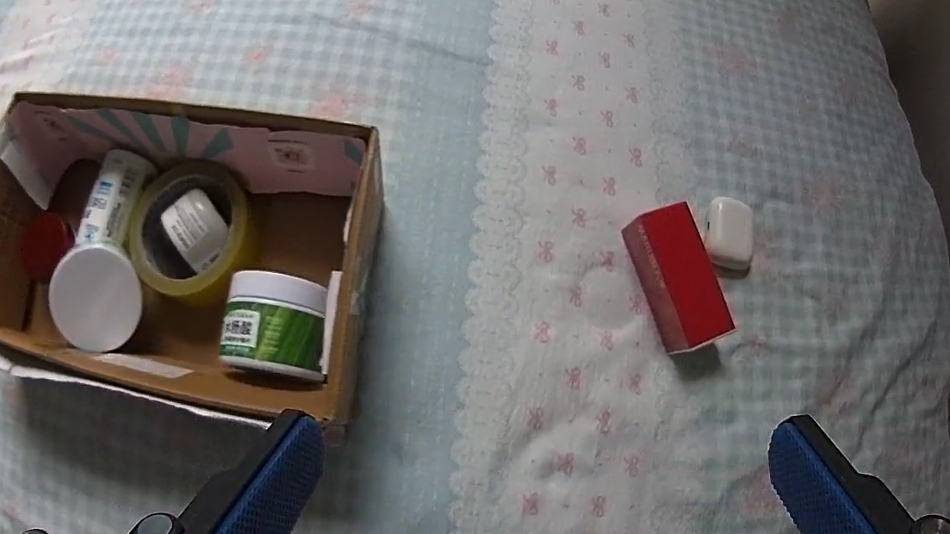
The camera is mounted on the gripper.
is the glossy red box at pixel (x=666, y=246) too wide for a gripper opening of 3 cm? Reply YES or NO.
YES.

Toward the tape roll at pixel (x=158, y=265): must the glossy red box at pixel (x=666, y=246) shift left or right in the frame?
Left.

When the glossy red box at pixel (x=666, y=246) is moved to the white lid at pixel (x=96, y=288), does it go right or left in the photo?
Left.

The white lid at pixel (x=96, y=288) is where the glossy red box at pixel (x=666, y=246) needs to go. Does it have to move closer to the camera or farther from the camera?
Closer.

